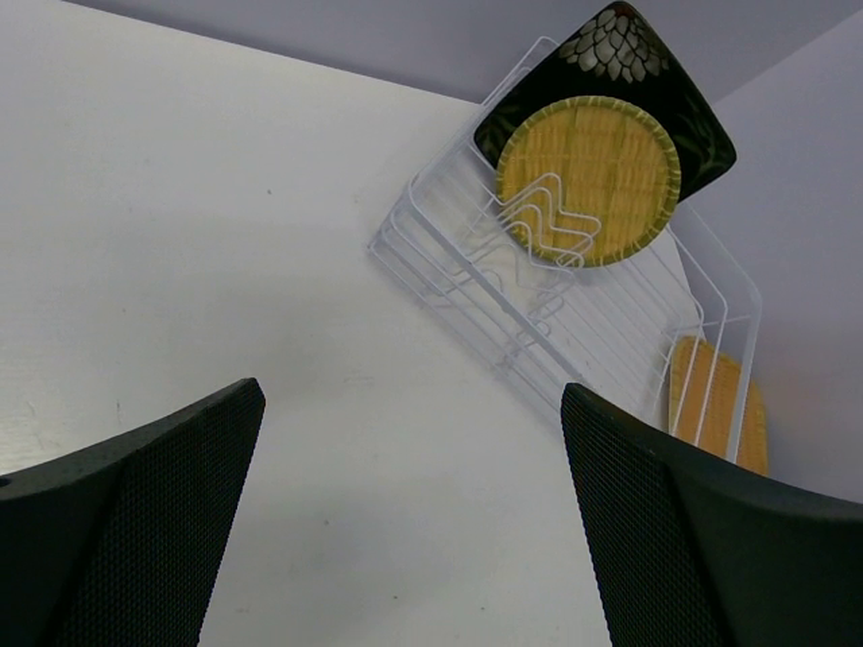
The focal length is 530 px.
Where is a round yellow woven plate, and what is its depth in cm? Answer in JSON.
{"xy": [612, 155], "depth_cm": 50.4}
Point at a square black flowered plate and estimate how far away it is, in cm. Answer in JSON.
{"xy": [615, 57], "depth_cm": 46.4}
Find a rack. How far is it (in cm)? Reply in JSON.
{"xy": [603, 330], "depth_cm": 62.7}
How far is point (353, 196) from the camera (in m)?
0.485
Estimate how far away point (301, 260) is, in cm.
43.9
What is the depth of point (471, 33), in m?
0.526
